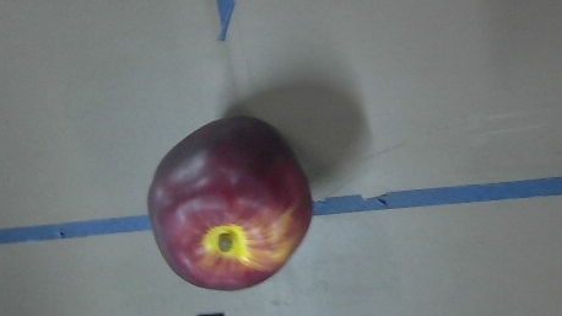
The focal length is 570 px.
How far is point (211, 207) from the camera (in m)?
0.254
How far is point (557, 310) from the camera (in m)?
0.313
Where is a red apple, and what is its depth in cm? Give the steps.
Pixel: (227, 197)
Edges: (190, 134), (267, 277)
Size in pixels = √((267 - 190)² + (277 - 134)²) = 162 px
Real size ≈ 7.8 cm
Depth = focal length × real size / size in pixels = 570 × 7.8 / 162 = 27.4 cm
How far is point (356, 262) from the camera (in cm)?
32.4
